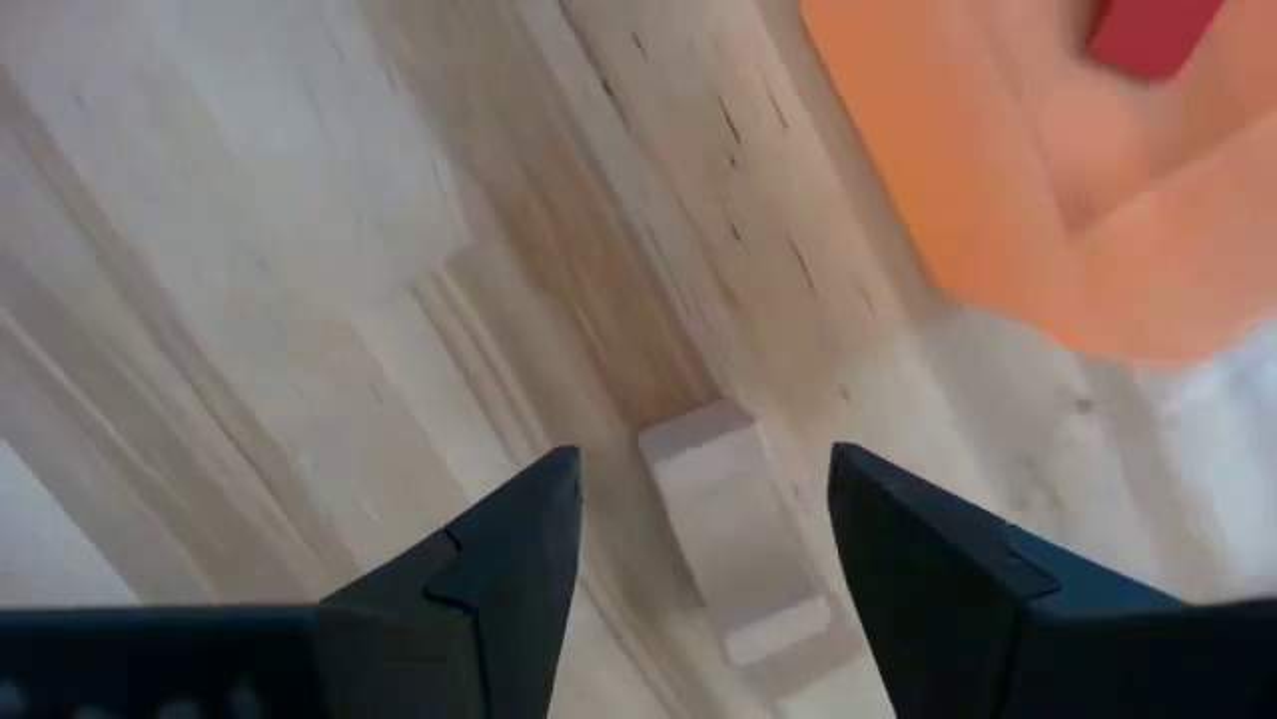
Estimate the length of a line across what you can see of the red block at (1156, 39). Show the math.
Physical span ≈ 2.9 cm
Opposite edges: (1090, 39), (1198, 39)
Span in pixels = 1198 - 1090 = 108 px
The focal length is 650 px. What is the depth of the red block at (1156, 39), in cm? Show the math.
Distance from the camera = focal length × physical span / span in pixels = 650 × 2.9 / 108 = 17.5 cm
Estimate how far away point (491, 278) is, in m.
0.175
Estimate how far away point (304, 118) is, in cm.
16.2
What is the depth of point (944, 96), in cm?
13.5
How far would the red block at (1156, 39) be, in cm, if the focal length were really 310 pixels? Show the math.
Distance from the camera = focal length × physical span / span in pixels = 310 × 2.9 / 108 = 8.3 cm
